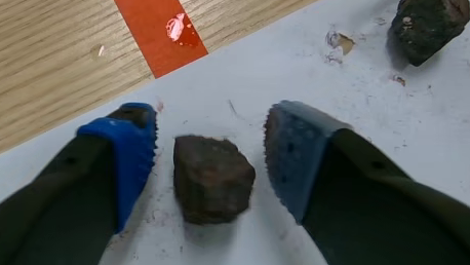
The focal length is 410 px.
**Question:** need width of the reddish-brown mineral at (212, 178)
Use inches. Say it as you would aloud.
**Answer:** One inch.

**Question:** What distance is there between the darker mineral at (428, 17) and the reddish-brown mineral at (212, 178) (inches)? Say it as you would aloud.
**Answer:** Three inches.

